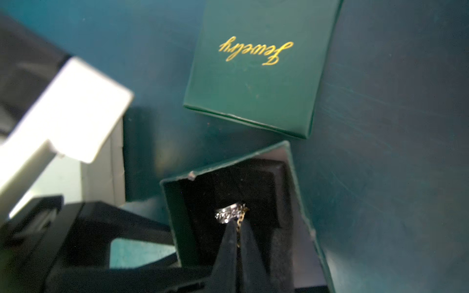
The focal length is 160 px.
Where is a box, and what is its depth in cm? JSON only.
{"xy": [261, 50], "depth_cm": 10.1}
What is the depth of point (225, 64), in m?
0.106
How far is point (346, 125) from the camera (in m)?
0.105
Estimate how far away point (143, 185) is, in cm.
14.6
